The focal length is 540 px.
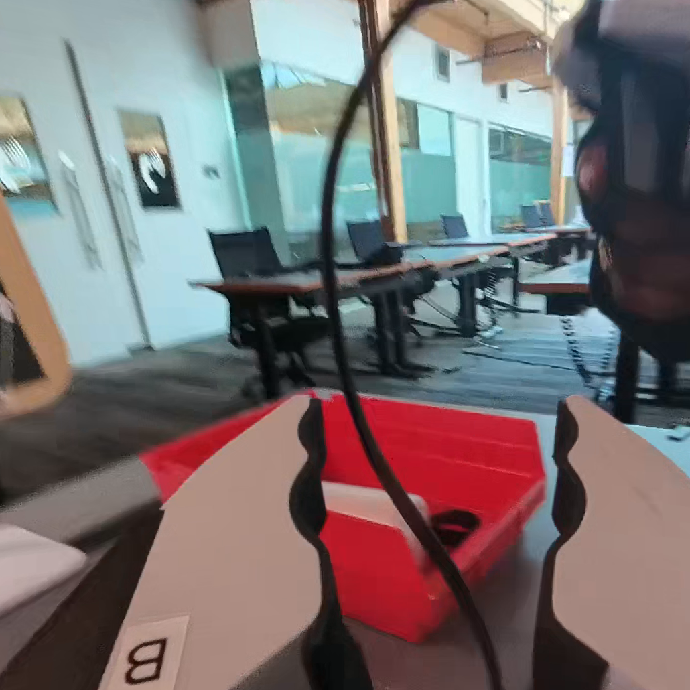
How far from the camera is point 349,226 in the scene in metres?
4.526

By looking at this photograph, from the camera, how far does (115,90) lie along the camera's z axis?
5.319 meters

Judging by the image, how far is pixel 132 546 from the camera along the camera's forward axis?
3.41 inches

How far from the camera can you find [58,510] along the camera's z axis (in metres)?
0.644

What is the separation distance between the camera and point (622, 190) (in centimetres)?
18.6

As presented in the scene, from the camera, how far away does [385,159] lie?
498.0 centimetres

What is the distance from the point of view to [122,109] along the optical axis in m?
5.361

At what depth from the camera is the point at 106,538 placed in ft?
1.853

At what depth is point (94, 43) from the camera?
520.4 centimetres
